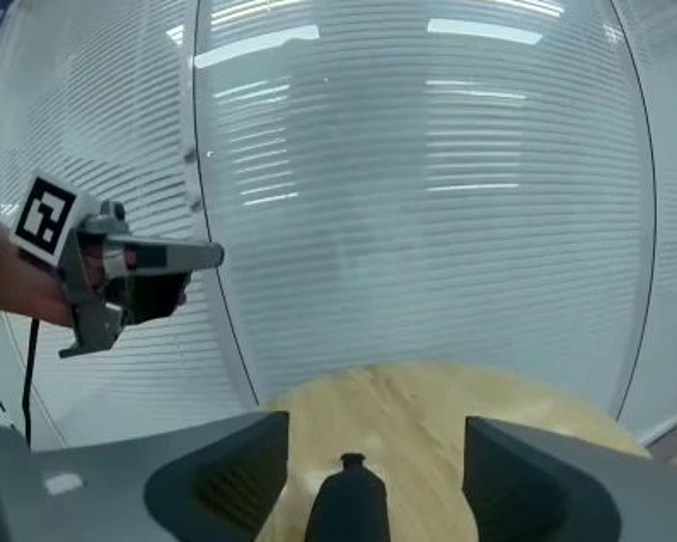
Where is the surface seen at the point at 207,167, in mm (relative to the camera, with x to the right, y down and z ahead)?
(-263, -206, 481)

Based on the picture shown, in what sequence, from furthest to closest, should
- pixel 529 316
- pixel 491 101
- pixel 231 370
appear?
pixel 231 370
pixel 529 316
pixel 491 101

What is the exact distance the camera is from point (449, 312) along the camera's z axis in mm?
498

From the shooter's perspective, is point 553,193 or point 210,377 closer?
point 553,193

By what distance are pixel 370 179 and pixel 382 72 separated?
214mm

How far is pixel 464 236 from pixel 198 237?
533mm

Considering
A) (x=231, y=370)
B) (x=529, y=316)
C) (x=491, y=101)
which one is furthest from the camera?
(x=231, y=370)

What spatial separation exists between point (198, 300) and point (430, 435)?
0.516m

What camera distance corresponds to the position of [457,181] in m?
0.449

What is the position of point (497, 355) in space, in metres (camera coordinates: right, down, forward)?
(0.364, 0.193, 0.506)

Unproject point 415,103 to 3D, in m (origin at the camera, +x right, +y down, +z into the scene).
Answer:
(0.136, -0.319, 0.430)

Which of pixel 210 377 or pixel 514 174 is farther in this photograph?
pixel 210 377

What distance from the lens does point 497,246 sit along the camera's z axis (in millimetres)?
463

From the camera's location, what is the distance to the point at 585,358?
0.487m

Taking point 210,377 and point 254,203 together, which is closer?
point 254,203

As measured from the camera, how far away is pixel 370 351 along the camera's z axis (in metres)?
0.527

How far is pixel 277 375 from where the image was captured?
557 mm

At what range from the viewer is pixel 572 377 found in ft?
1.640

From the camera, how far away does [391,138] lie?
0.446 m

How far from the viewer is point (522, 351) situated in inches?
19.66

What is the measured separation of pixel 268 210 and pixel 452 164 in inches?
14.18

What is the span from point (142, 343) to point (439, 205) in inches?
30.01

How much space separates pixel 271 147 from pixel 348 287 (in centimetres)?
30.6
